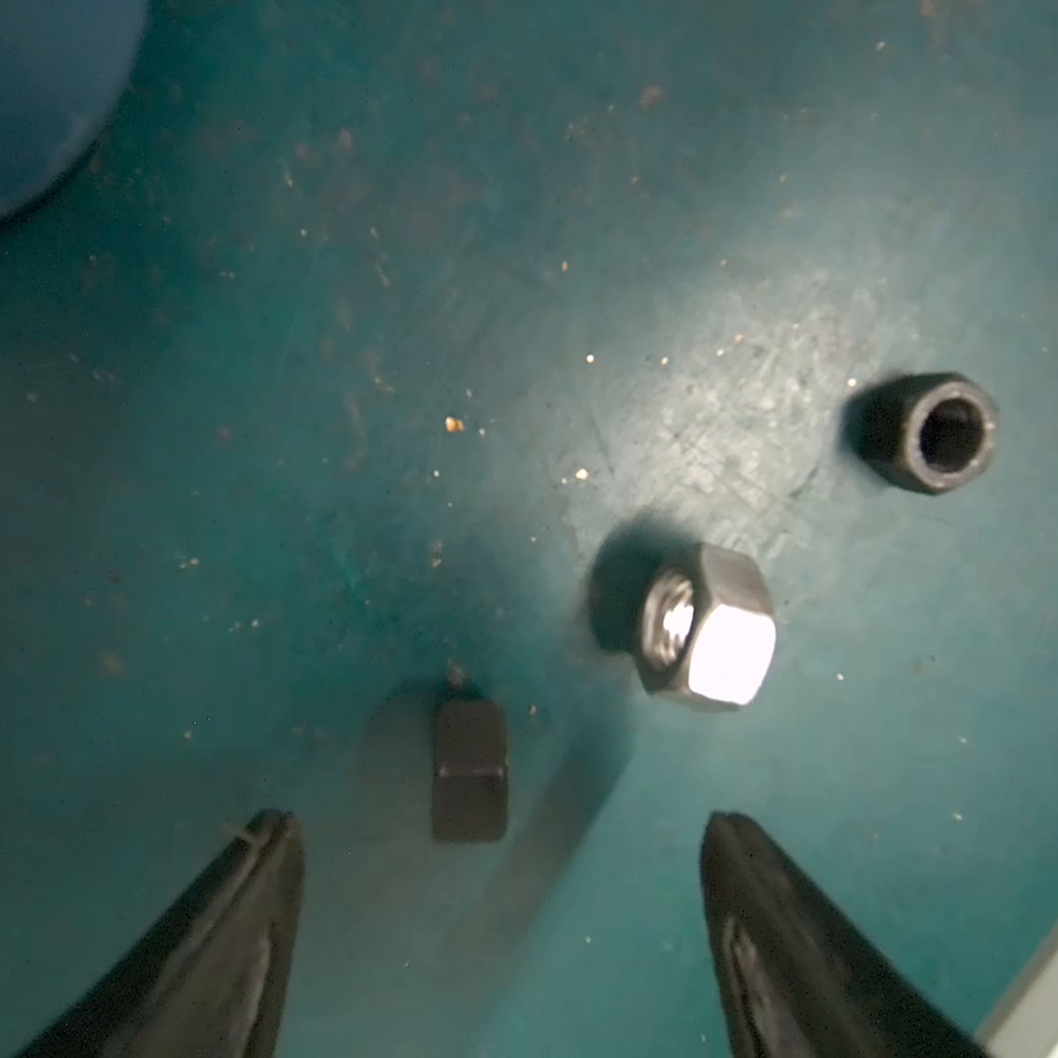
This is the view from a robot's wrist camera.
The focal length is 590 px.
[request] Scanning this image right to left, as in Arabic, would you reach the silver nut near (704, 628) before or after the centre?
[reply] before
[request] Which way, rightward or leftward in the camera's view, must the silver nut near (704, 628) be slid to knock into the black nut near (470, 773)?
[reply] leftward
